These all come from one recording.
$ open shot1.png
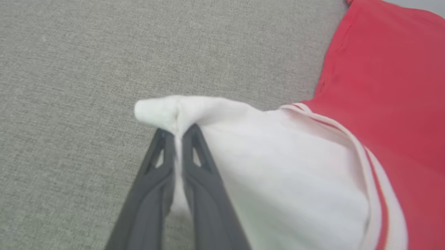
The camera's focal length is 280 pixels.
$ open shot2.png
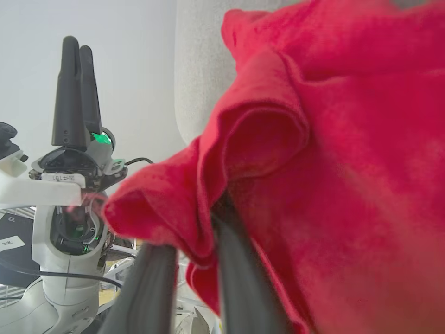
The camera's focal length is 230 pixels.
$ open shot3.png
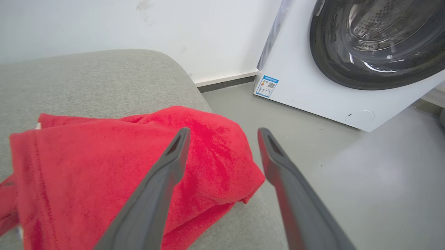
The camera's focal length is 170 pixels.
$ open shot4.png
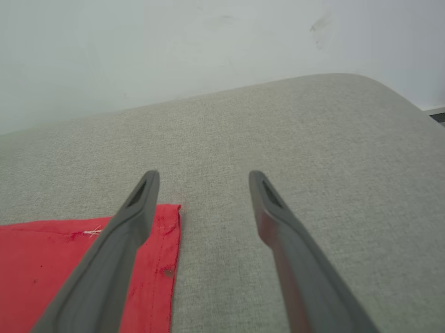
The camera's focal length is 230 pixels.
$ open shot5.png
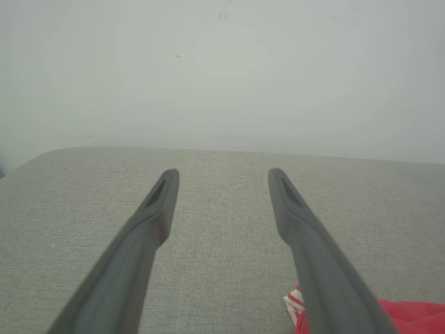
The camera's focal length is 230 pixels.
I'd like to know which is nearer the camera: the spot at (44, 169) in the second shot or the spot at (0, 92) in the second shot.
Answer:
the spot at (44, 169) in the second shot
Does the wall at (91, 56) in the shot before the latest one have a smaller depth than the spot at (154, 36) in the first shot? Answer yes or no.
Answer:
no
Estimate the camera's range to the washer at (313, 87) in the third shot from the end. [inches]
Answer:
~26.9 inches
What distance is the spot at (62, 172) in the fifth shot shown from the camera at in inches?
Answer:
~15.7 inches
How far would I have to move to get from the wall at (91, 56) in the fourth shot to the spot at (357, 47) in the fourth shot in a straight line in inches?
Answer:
~24.3 inches
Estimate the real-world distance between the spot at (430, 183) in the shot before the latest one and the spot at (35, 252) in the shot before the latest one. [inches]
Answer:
~13.9 inches
